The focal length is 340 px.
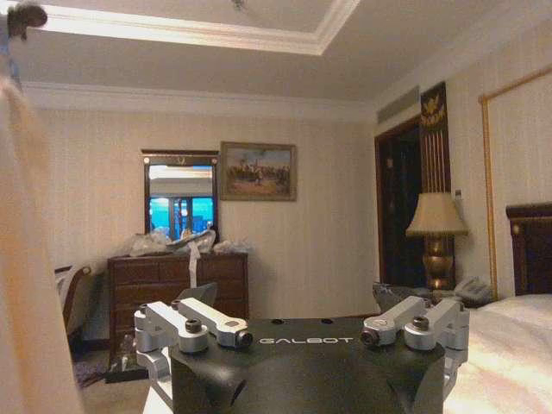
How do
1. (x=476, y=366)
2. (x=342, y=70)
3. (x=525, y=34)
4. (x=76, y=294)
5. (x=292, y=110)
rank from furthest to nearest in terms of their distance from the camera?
(x=292, y=110)
(x=342, y=70)
(x=76, y=294)
(x=525, y=34)
(x=476, y=366)

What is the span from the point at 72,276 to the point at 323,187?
255.5 cm

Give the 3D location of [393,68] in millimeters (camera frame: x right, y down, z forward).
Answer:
(1069, -1321, 3120)

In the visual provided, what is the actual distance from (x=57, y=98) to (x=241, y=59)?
187.3cm

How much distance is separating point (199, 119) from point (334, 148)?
152.5 centimetres

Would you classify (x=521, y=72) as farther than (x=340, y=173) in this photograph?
No

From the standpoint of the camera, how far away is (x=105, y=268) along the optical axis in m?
2.856

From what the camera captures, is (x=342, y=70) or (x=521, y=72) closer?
(x=521, y=72)

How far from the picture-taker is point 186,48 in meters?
2.671

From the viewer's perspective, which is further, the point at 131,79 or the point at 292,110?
the point at 292,110

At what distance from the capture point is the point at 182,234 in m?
3.338

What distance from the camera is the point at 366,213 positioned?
3.947m

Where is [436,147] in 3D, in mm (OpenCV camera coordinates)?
(1367, -548, 2912)

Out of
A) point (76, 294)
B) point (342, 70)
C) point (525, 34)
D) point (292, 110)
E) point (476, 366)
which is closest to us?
point (476, 366)

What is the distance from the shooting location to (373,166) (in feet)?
13.111

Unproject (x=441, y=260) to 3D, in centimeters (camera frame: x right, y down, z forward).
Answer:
(122.5, 37.1, 254.0)

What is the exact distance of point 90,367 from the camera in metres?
2.676

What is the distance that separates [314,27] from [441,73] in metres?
1.161

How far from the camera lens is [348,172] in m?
3.921

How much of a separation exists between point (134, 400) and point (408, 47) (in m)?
3.329

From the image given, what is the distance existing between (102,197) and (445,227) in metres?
3.057

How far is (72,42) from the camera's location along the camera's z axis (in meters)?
2.523

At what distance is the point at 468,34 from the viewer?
2529 mm
